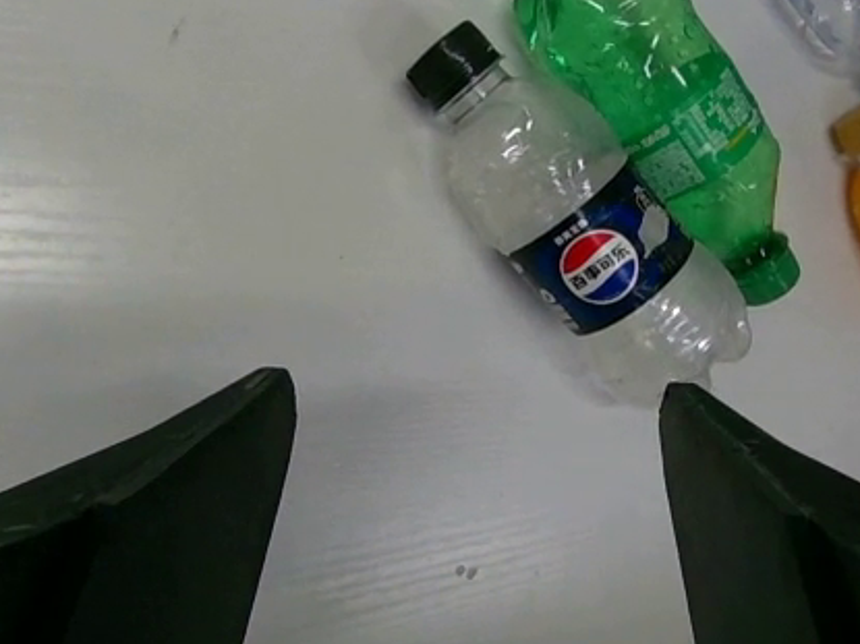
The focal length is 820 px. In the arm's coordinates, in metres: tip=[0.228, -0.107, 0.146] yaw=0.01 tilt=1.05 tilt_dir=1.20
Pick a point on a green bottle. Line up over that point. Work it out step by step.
Green bottle: pixel (610, 21)
Where the gripper would land: (261, 369)
Offset right in the image ~ 0.104 m
Offset up in the image ~ 0.121 m
Image right, in the arm's axes = (cos(yaw), sin(yaw)) = (cos(0.01), sin(0.01)) = (1.000, 0.010)
Image up, in the arm's axes = (-sin(yaw), cos(yaw)) = (-0.010, 1.000)
Move = offset right * image right + offset up * image up = 0.104 * (1.000, 0.010) + 0.121 * (-0.010, 1.000) = (0.103, 0.122) m
New position = tip + move = (0.228, -0.107) + (0.103, 0.122) = (0.331, 0.015) m
Distance to move = sqrt(0.103**2 + 0.122**2) = 0.160 m
Lined up before the move (within 0.02 m)? 0.160 >= 0.02, so no
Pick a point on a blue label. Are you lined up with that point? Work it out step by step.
Blue label: pixel (610, 255)
Where the gripper would land: (261, 369)
Offset right in the image ~ 0.097 m
Offset up in the image ~ 0.037 m
Image right, in the arm's axes = (cos(yaw), sin(yaw)) = (cos(0.01), sin(0.01)) = (1.000, 0.010)
Image up, in the arm's axes = (-sin(yaw), cos(yaw)) = (-0.010, 1.000)
Move = offset right * image right + offset up * image up = 0.097 * (1.000, 0.010) + 0.037 * (-0.010, 1.000) = (0.097, 0.038) m
New position = tip + move = (0.228, -0.107) + (0.097, 0.038) = (0.325, -0.069) m
Distance to move = sqrt(0.097**2 + 0.038**2) = 0.104 m
Lined up (within 0.02 m)? 0.104 >= 0.02, so no
